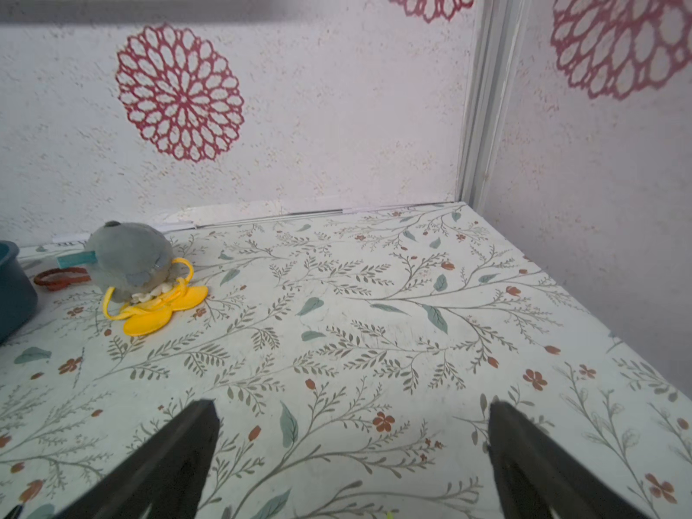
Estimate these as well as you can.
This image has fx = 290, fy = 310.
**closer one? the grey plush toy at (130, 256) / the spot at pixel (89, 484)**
the spot at pixel (89, 484)

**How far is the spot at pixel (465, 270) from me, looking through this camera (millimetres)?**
347 millimetres

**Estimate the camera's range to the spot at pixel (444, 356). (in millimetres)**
253 millimetres

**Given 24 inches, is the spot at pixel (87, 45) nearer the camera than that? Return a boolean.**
true

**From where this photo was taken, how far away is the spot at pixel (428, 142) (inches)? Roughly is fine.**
20 inches

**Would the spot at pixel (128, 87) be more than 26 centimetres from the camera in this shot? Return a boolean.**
true

